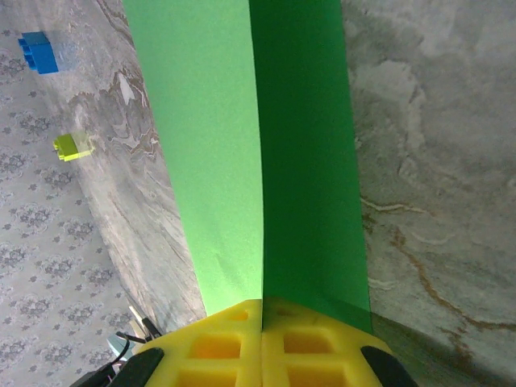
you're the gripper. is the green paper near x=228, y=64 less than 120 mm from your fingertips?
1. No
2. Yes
2
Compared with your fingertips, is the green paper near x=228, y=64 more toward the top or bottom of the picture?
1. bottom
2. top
2
